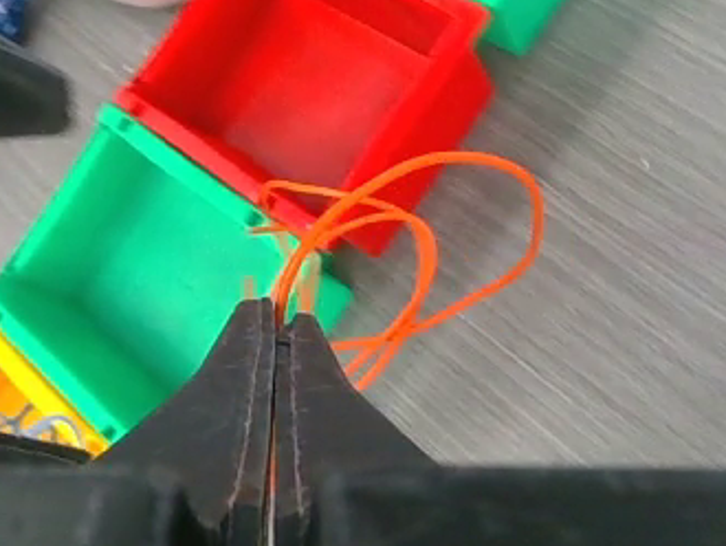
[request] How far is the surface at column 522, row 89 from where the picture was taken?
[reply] 419 millimeters
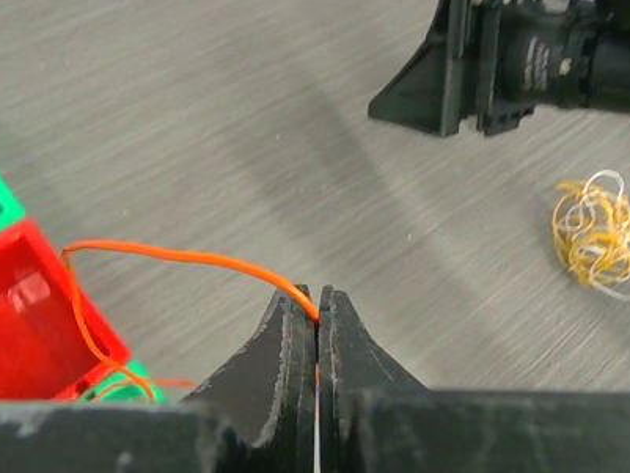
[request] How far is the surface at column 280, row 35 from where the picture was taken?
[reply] 616 millimeters
